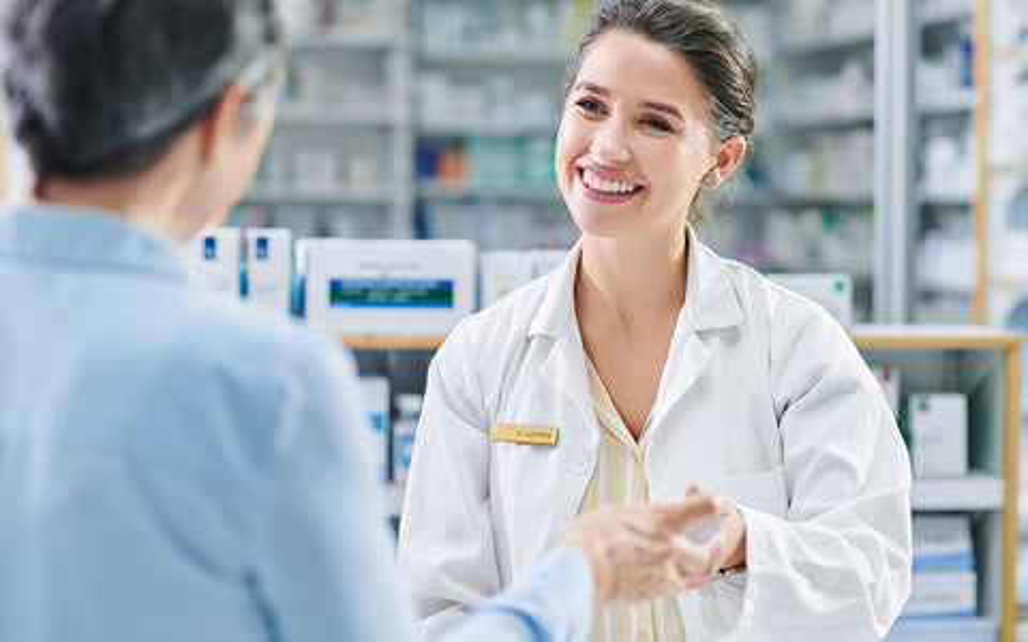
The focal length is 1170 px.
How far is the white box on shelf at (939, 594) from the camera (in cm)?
293.2
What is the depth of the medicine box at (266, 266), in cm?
276.8
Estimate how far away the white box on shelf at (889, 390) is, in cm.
298.0
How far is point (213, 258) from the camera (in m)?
2.766
